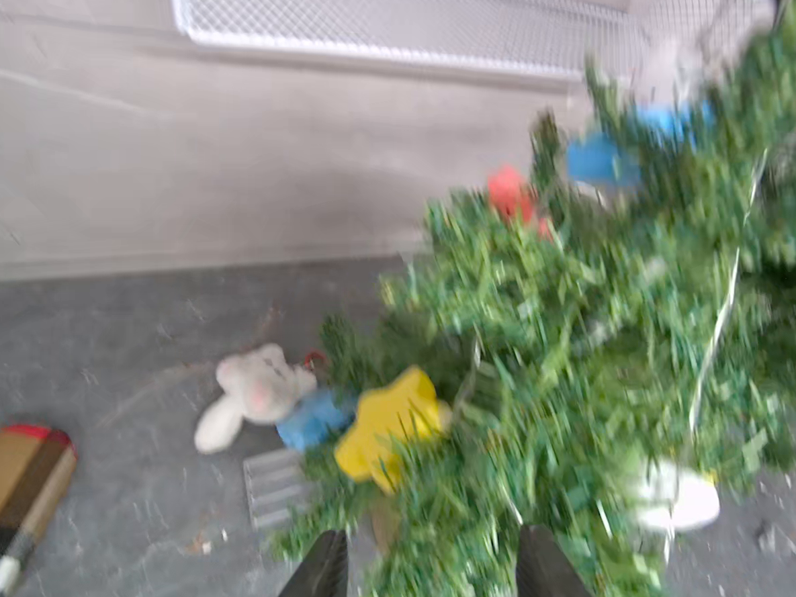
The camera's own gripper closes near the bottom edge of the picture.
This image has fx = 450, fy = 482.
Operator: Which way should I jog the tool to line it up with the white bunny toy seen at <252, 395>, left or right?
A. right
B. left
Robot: B
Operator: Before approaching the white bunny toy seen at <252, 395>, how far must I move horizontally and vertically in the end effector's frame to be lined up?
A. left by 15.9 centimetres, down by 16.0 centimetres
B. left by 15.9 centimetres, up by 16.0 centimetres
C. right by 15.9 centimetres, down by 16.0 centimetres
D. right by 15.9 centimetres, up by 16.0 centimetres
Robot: A
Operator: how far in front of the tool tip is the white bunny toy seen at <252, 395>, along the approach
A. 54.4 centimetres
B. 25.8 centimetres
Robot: B
